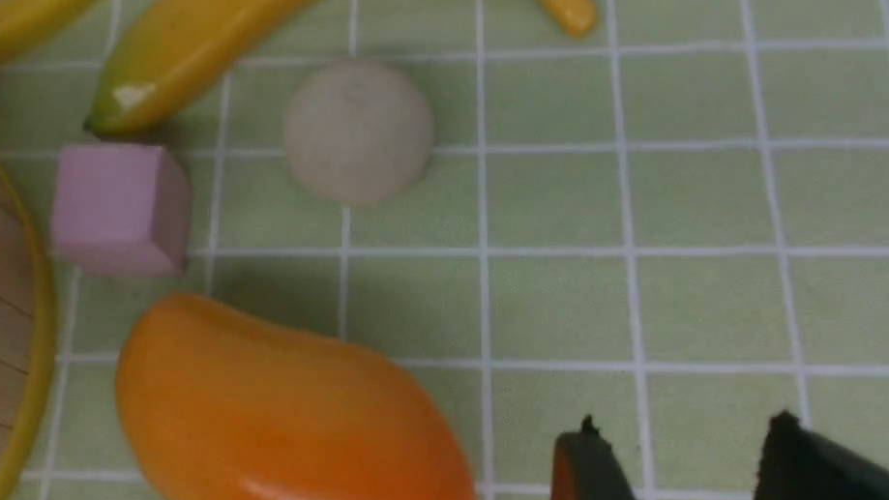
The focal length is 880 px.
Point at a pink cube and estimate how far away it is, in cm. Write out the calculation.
Location: (121, 189)
Endpoints: (54, 206), (189, 214)
Span in the image = √((189 - 54)² + (214 - 206)²) = 135 px
Actual span ≈ 4.7 cm
Depth = focal length · actual span / span in the image = 880 · 4.7 / 135 = 30.6 cm
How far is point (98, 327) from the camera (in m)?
0.310
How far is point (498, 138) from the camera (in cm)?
31.7
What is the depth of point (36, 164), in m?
0.336
